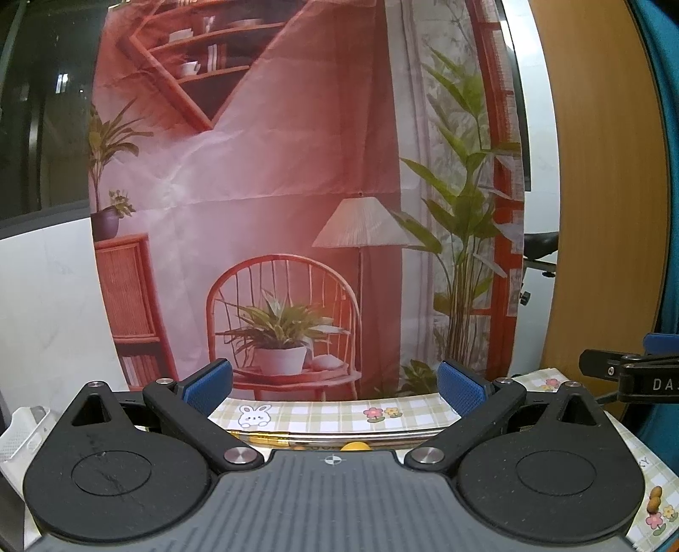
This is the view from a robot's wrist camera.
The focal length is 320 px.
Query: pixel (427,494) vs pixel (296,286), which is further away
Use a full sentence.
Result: Between pixel (296,286) and pixel (427,494), the one that lies farther from the camera is pixel (296,286).
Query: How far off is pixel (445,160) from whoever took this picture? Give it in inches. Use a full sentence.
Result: The distance from the camera to pixel (445,160) is 28.6 inches.
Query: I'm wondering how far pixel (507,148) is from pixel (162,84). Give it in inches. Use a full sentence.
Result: A straight line from pixel (162,84) to pixel (507,148) would be 37.0 inches long.
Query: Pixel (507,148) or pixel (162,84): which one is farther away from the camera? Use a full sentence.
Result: When pixel (507,148) and pixel (162,84) are compared by camera distance, the farther is pixel (507,148).
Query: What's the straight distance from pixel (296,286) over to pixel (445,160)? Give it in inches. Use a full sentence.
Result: Between pixel (296,286) and pixel (445,160), the distance is 19.4 inches.
